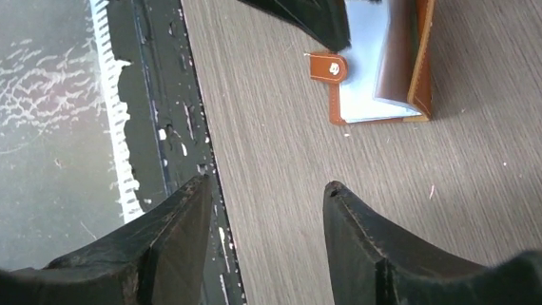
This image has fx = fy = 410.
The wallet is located 169 millimetres from the end effector's fingertips.
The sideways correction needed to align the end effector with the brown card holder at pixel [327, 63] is 43 millimetres to the right.
